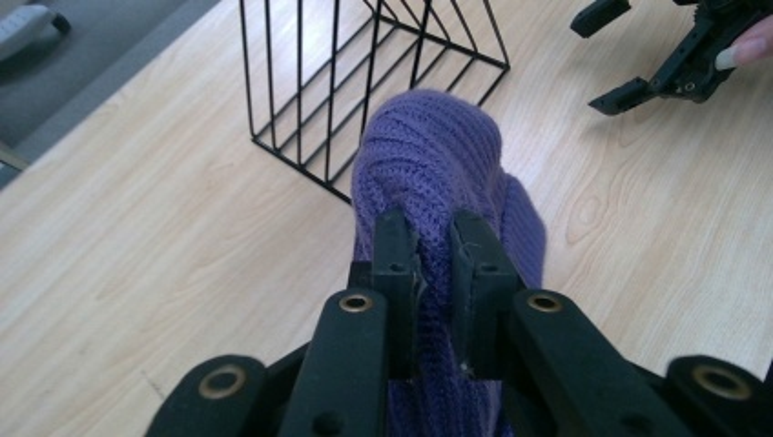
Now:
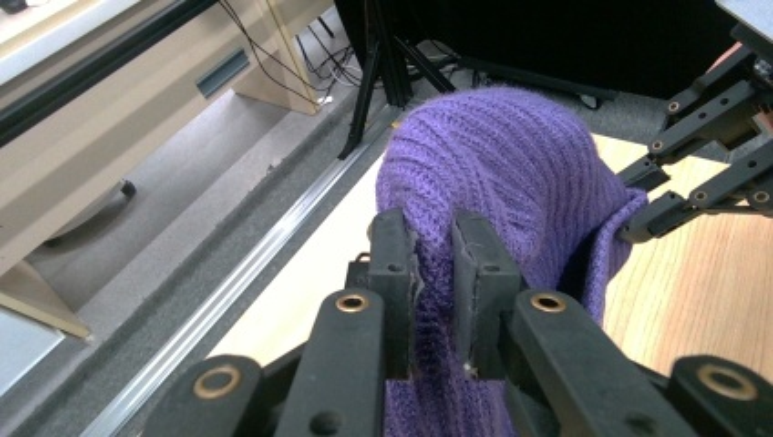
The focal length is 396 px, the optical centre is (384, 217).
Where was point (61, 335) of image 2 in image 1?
[1, 164]
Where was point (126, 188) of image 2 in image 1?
[58, 22]
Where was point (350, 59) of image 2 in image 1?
out of view
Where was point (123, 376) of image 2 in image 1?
hidden
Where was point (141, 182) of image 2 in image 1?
[76, 18]
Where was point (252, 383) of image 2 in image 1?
on the gripper
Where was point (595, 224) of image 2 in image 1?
moved
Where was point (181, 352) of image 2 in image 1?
hidden
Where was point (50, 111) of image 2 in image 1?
out of view
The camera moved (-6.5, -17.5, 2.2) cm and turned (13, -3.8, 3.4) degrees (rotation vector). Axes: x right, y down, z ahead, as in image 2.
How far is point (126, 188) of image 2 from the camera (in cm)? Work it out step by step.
Match in image 1: (58, 22)
Lens distortion: small
With the camera's turn undone = (58, 22) rotated by (-13, 3.8, -3.4) degrees = (114, 146)
Shift in y = 146 - 188 = -42 px
Pixels from centre = 146 - 217 = -71 px
Depth = (focal length * move down - pixels from centre * move ahead) / shift = (396 * (-17.5) - (-71) * 2.2) / (-42) = (-6930 - (-156.2)) / (-42) = -6773.8 / (-42) = 161.3 cm
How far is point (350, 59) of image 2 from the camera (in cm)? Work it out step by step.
Match in image 1: out of view, so can't triangulate
Depth by eye ≈ 189.4 cm
